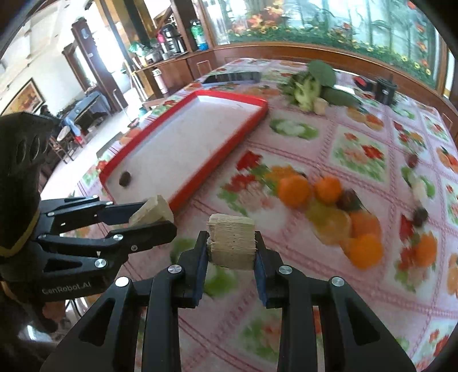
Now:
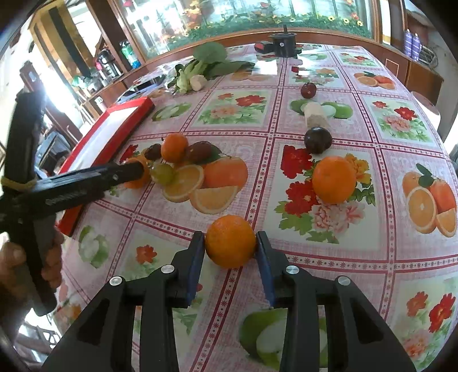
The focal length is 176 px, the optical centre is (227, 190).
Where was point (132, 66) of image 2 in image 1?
[198, 47]
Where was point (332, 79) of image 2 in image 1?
[423, 149]
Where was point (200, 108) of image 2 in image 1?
[330, 141]
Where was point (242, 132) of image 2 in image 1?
[374, 188]
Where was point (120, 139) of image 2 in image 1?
[236, 140]
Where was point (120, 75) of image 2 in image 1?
[183, 53]
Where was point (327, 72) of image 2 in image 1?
[418, 138]
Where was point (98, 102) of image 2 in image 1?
[155, 73]
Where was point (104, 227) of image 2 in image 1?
hidden
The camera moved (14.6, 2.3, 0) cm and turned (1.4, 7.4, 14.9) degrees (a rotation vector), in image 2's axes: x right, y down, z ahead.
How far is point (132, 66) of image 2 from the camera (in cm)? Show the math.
Same point in image 1: (198, 47)
Lens distortion: too large to triangulate
Depth ≈ 110.1 cm
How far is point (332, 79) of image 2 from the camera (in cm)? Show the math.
Same point in image 1: (423, 149)
Lens distortion: too large to triangulate
Depth ≈ 21.8 cm
